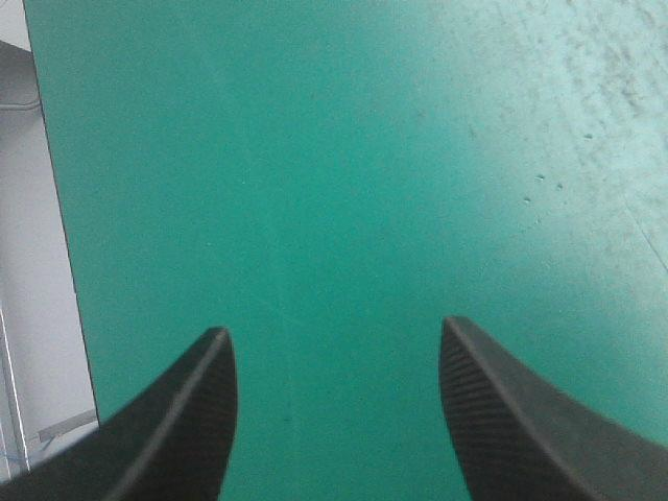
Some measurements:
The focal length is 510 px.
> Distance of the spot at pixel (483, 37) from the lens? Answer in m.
0.29
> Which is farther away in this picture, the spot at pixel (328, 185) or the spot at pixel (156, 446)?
spot at pixel (328, 185)
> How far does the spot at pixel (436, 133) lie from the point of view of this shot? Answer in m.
0.30
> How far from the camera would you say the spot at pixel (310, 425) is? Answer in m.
0.32
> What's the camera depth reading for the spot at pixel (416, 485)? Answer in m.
0.29
